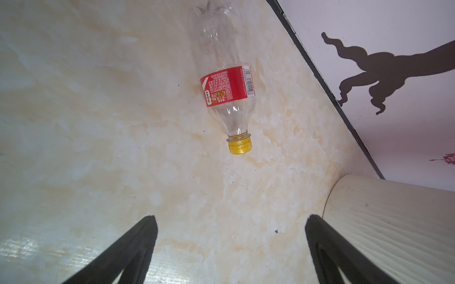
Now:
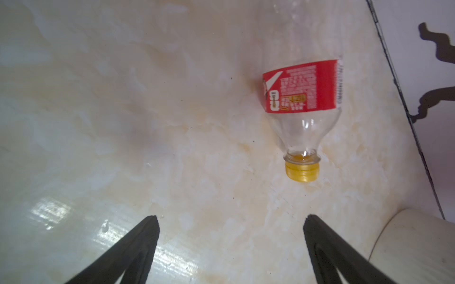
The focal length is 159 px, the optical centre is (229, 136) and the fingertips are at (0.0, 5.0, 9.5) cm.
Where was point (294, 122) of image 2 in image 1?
[223, 110]
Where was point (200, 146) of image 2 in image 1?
[160, 138]
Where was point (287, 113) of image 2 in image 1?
[216, 104]
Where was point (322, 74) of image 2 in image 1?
[232, 76]
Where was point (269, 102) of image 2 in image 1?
[206, 99]
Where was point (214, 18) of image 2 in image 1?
[158, 44]
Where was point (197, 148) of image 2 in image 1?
[157, 140]
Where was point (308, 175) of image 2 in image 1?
[243, 148]
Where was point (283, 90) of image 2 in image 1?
[211, 89]
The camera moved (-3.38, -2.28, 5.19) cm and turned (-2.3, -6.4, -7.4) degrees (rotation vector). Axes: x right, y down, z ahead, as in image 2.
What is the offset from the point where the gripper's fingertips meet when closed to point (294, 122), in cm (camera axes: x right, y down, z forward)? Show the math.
In image 1: (223, 110)
Lens distortion: small
With the camera's turn undone = (223, 110) rotated by (2.3, 6.4, 7.4) degrees = (245, 104)
Disparity in x = 245 - 294 = -49 px
Pixels from centre = 245 - 229 = 16 px
Depth = (focal length * move right - pixels from centre * move ahead) / disparity = (159 * (-3.38) - 16 * 5.19) / (-49) = (-537.42 - 83.04) / (-49) = -620.46 / (-49) = 12.7 cm
Right of the camera = (x - centre x) * depth / focal length = (294 - 229) * 12.7 / 159 = 5.2 cm
Down from the camera = (y - centre y) * depth / focal length = (122 - 136) * 12.7 / 159 = -1.1 cm
Offset = (right, down, depth) - fingertips = (5.2, -1.1, 12.7) - (0.0, 5.0, 9.5) = (5.2, -6.1, 3.2) cm
Would the fingertips close on that exact spot? no
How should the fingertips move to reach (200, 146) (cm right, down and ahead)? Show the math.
In image 1: (160, 138)
Lens distortion: small
With the camera's turn undone = (160, 138) rotated by (2.3, 6.4, 7.4) degrees = (181, 124)
Disparity in y = 124 - 146 = -22 px
Pixels from centre = 124 - 136 = -12 px
Depth = (focal length * move down - pixels from centre * move ahead) / disparity = (159 * (-2.28) - (-12) * 5.19) / (-22) = (-362.52 - (-62.28)) / (-22) = -300.24 / (-22) = 13.6 cm
Right of the camera = (x - centre x) * depth / focal length = (200 - 229) * 13.6 / 159 = -2.5 cm
Down from the camera = (y - centre y) * depth / focal length = (146 - 136) * 13.6 / 159 = 0.9 cm
Offset = (right, down, depth) - fingertips = (-2.5, 0.9, 13.6) - (0.0, 5.0, 9.5) = (-2.5, -4.1, 4.1) cm
Would the fingertips close on that exact spot? no
